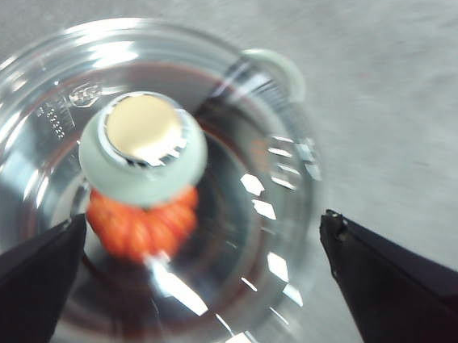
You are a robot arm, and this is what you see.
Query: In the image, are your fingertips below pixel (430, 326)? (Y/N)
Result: N.
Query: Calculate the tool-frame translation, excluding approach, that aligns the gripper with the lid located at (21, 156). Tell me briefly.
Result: The gripper should go 12.9 centimeters left and 2.4 centimeters down.
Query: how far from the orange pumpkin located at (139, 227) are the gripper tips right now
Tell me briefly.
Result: 14.2 centimeters in a straight line.
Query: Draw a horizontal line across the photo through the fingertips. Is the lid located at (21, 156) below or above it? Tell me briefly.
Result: The lid located at (21, 156) appears above the fingertips in the photo.
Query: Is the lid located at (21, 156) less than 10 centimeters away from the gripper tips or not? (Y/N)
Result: N
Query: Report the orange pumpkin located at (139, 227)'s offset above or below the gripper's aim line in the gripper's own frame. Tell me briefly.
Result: The gripper should go 7.3 centimeters down.
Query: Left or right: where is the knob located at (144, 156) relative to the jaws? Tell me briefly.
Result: Left, no doubt.
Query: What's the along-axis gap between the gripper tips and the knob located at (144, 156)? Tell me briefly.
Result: 5.9 centimeters or so.
